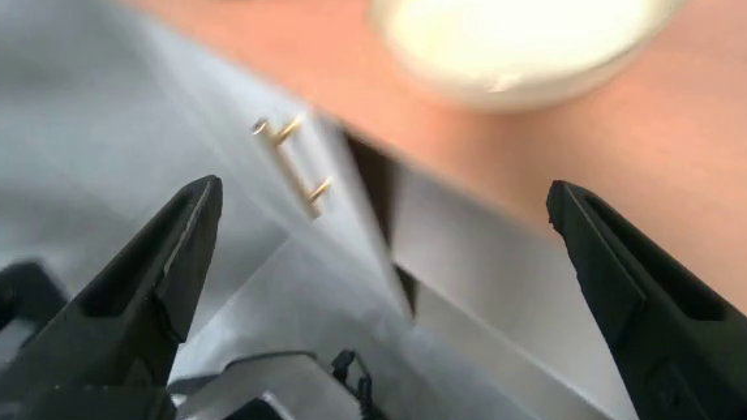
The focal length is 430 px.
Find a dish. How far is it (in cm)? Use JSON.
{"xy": [529, 26], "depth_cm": 22.5}
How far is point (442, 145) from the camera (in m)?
0.210
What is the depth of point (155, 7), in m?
0.356
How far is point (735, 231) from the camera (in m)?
0.156
